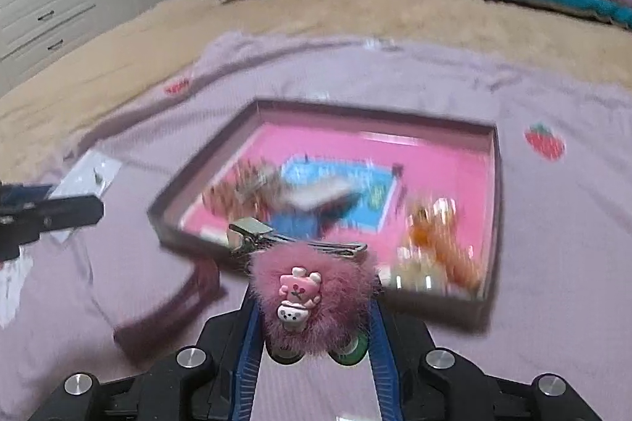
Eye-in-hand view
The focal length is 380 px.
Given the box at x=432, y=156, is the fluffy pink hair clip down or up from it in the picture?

down

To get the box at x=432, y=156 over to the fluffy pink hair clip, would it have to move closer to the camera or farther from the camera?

closer

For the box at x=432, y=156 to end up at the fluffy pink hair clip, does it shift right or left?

left

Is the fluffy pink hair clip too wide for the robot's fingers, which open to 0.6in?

yep

